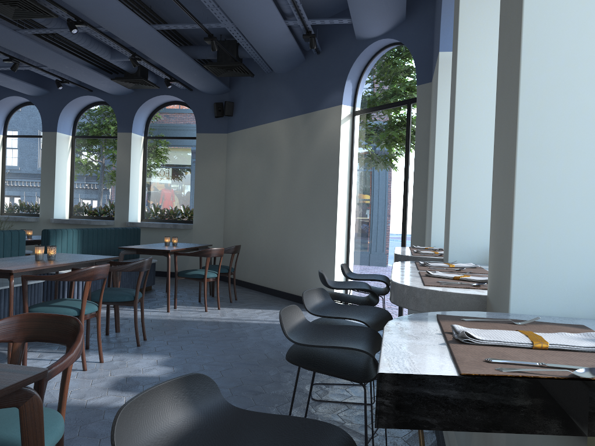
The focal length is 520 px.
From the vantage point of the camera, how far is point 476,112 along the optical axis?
2839mm

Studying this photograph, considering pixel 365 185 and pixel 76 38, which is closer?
pixel 365 185

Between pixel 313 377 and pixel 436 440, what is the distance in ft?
2.80

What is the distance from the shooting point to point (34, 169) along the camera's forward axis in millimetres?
10692

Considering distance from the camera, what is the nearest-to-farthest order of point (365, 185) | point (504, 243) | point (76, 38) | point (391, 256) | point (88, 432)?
point (504, 243)
point (88, 432)
point (391, 256)
point (365, 185)
point (76, 38)

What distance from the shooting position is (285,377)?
3889 mm

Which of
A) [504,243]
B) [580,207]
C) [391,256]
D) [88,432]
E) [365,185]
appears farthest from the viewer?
[365,185]

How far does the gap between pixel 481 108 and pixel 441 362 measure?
2.33 m

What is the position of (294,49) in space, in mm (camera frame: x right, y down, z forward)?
(-35, -2297, 6802)

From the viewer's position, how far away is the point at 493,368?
77 cm

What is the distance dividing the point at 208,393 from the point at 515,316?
2.48 ft

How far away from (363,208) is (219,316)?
7.30ft

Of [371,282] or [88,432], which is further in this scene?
[371,282]

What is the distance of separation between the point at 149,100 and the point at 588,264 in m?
9.45

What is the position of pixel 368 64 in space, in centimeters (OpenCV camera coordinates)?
(89, -200, 650)

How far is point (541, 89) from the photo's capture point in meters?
1.27

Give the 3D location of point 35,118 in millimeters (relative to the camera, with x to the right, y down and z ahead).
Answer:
(-5429, -2163, 10687)

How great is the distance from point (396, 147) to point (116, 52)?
4797 mm

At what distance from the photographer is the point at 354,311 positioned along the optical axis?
2.64 m

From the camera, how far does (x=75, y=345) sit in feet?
5.99

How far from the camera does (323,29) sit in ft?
22.9

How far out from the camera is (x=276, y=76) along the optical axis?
7.98m

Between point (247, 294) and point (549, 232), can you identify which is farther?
point (247, 294)
